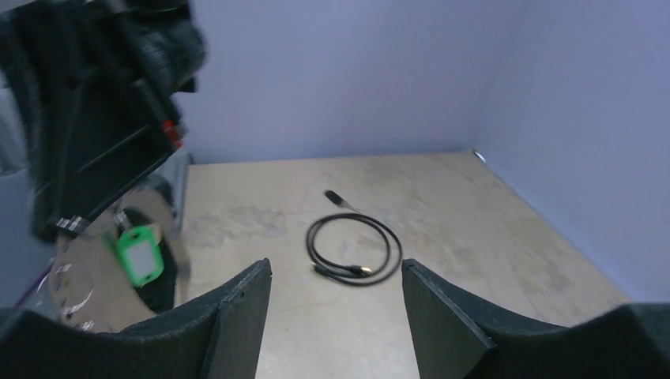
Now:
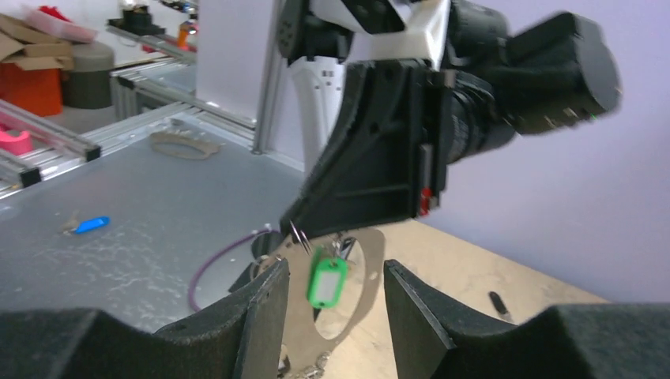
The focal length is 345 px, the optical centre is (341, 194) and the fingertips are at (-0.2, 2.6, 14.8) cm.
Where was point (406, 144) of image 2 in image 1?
[116, 88]
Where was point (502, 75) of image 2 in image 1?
out of view
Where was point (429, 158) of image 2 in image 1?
[149, 92]
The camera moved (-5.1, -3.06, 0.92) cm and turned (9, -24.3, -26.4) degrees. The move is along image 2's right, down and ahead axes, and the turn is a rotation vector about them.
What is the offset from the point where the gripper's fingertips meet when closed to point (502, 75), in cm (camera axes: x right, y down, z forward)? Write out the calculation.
In image 1: out of view, so can't triangulate
Depth ~ 23.4 cm
Right of the camera ~ 11.0 cm
Down from the camera ~ -8.2 cm
Offset = (right, down, depth) - fingertips = (11.0, -8.2, 23.4) - (-0.2, 2.6, 14.8) = (11.2, -10.8, 8.6) cm
Would closing now pinch that exact spot? no
